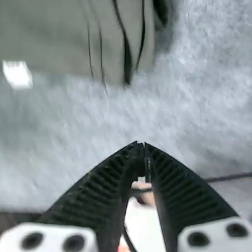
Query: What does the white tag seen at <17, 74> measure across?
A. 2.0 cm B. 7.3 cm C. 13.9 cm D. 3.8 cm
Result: A
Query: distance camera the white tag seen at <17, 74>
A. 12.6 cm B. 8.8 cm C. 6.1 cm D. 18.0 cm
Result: D
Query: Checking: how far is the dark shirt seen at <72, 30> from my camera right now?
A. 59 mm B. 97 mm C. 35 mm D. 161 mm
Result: D
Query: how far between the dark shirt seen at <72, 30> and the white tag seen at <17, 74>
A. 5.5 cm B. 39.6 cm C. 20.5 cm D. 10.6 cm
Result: A
